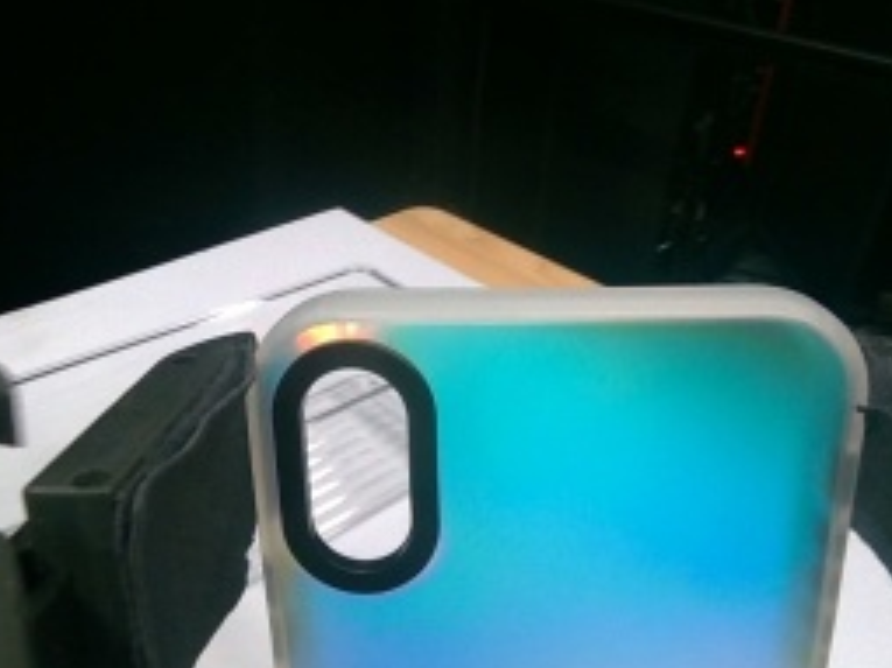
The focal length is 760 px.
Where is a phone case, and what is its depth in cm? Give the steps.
Location: (596, 603)
Edges: (261, 521), (849, 515)
Apparent span = √((849 - 261)² + (521 - 515)²) = 588 px
Physical span ≈ 6.6 cm
Depth = focal length × physical span / apparent span = 760 × 6.6 / 588 = 8.5 cm
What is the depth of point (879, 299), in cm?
172.8
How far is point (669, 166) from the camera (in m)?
1.51
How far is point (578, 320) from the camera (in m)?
0.08
